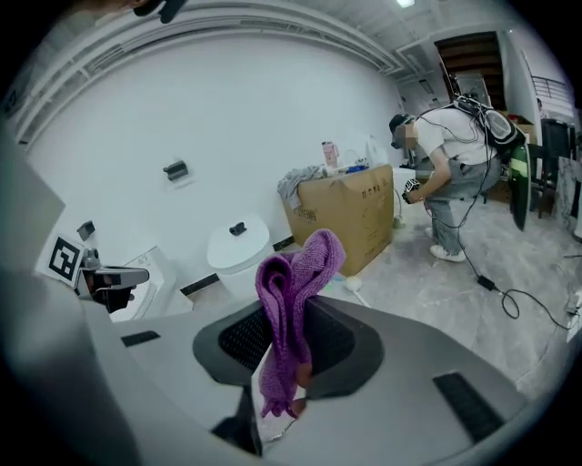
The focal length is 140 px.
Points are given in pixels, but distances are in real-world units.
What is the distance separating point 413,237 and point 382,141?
6.231 feet

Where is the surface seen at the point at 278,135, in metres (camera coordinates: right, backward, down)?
(-0.130, -1.187, -0.938)

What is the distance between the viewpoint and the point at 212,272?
1.22 meters

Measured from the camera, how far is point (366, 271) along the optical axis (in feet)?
2.88

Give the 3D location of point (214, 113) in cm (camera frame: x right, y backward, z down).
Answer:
(-67.9, -88.3, -102.4)

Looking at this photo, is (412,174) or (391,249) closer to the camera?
(391,249)

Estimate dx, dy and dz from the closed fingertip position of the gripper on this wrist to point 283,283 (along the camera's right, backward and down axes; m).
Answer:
(0.001, 0.010, -0.015)

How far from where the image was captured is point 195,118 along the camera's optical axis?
0.83 meters

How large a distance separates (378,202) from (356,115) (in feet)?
5.54

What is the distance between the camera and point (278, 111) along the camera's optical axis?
111.7 centimetres

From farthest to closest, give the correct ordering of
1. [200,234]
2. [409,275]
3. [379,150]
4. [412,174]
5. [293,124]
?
[379,150] → [412,174] → [293,124] → [200,234] → [409,275]

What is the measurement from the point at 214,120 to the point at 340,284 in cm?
165.0

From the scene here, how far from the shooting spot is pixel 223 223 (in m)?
1.17

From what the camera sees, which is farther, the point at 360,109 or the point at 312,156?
the point at 360,109

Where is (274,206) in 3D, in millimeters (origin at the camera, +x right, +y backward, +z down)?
(-178, -1348, -245)

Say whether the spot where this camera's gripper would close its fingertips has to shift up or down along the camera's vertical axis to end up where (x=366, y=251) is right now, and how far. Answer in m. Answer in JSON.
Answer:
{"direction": "down", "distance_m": 0.092}

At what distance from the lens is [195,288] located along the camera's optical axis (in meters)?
1.16

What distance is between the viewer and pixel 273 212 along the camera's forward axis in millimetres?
1361

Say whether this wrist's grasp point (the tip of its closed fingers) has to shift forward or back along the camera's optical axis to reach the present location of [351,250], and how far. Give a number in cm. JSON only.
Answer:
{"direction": "forward", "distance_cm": 69.2}

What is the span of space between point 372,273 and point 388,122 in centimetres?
288.6

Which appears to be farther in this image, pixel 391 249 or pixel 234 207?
pixel 234 207

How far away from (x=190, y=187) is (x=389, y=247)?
5.722 ft

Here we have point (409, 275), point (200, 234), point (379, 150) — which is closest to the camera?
point (409, 275)

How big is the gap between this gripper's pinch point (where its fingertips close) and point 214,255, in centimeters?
68.6

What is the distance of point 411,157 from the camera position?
2.22m

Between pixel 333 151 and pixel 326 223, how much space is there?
59.0 cm

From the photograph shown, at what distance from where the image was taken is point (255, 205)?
1.27 metres
